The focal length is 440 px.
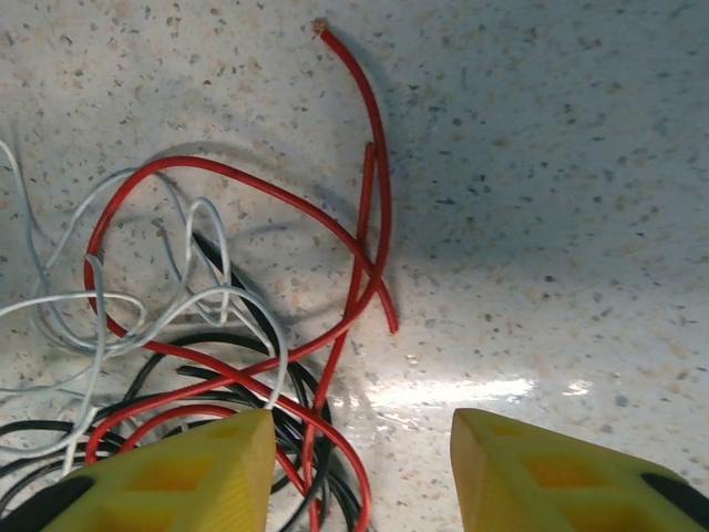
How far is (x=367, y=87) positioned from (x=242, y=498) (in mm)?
107

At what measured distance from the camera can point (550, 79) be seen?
11.7cm

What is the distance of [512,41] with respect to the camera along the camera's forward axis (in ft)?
0.383

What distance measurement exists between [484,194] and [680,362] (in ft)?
0.247

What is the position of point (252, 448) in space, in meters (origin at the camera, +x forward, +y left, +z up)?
(0.074, 0.018, -0.030)

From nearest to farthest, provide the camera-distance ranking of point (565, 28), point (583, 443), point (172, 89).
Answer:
1. point (583, 443)
2. point (565, 28)
3. point (172, 89)

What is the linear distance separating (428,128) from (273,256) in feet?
0.206

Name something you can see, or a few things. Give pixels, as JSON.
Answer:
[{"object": "red strand", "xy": [366, 222]}]

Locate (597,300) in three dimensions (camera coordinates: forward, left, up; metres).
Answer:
(0.126, -0.071, -0.009)

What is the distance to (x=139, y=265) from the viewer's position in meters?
0.153

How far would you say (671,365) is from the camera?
126 mm

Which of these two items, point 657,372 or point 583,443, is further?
point 657,372

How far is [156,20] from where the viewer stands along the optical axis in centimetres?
13.4

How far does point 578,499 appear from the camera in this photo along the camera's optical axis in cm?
5.8

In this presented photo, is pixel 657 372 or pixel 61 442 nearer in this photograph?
pixel 657 372

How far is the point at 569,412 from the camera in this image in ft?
0.441

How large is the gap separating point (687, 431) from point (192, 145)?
177 millimetres

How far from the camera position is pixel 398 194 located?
5.15 inches
